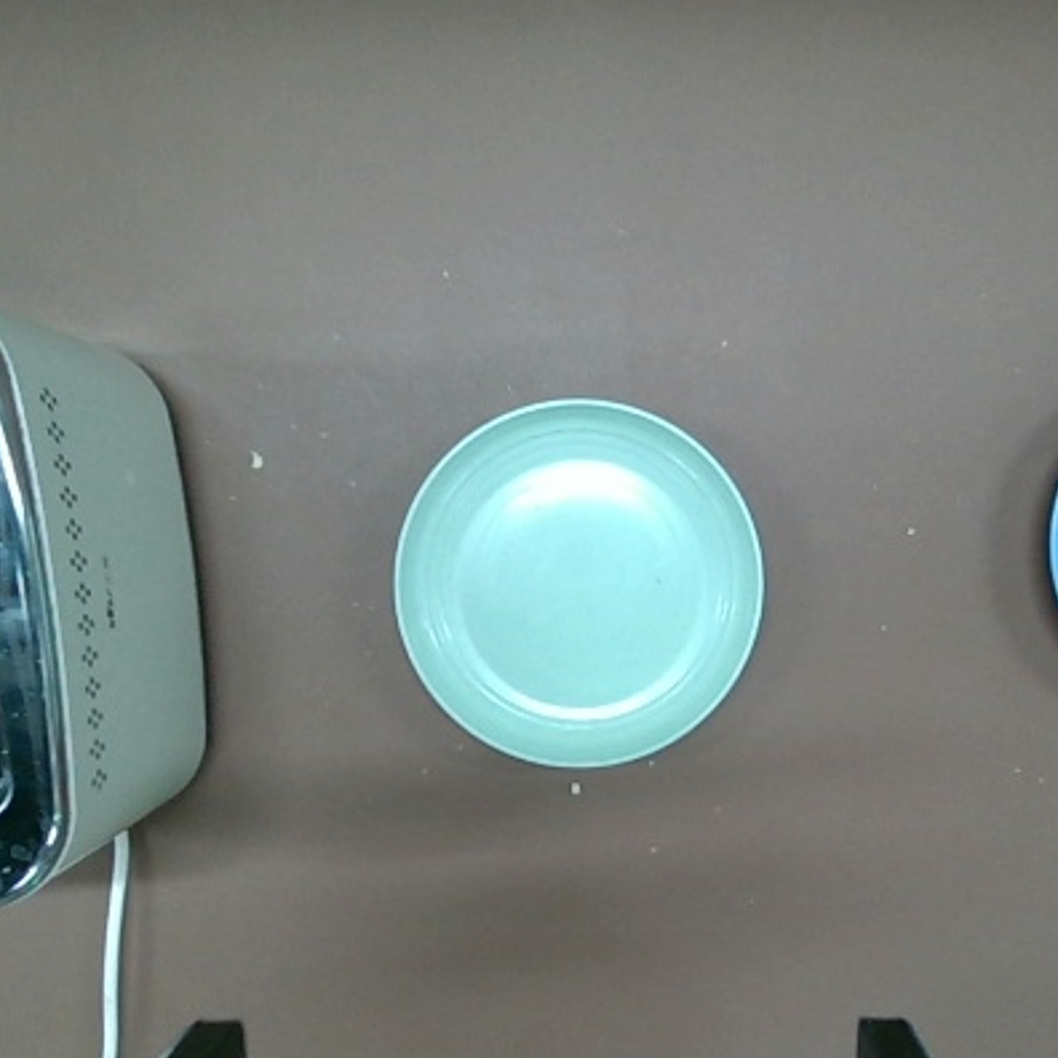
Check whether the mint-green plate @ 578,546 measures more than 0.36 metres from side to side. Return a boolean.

False

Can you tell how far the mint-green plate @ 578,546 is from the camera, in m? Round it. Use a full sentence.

The estimated depth of the mint-green plate @ 578,546 from the camera is 0.57 metres.

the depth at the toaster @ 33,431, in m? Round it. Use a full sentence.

The range from the camera to the toaster @ 33,431 is 0.40 metres.

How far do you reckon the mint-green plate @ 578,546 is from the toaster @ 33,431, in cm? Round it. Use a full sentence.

A string stretched from the mint-green plate @ 578,546 to the toaster @ 33,431 would measure 27 centimetres.

